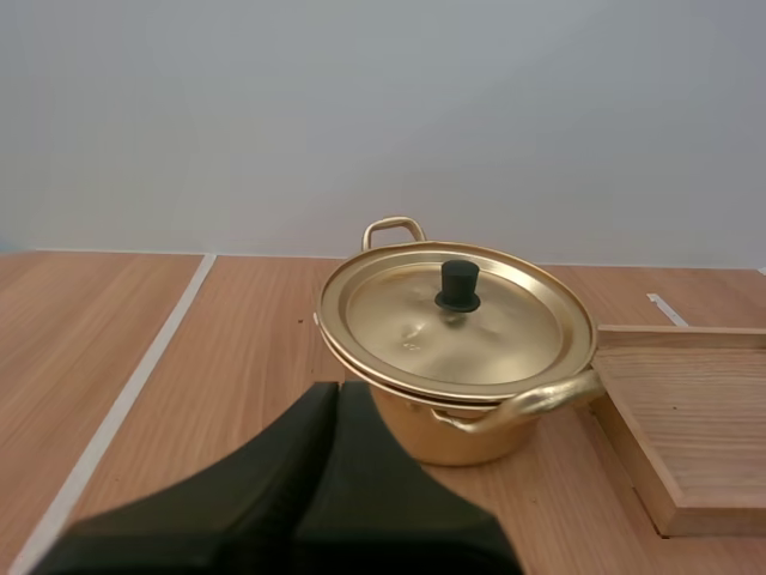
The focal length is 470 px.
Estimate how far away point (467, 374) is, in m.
0.239
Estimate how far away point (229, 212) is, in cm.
46.1
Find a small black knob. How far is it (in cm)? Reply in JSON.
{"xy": [456, 284], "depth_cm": 27.3}
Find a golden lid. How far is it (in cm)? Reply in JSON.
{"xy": [527, 331], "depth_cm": 27.3}
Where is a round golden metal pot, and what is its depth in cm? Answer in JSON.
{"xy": [461, 437], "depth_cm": 24.5}
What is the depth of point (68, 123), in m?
0.409
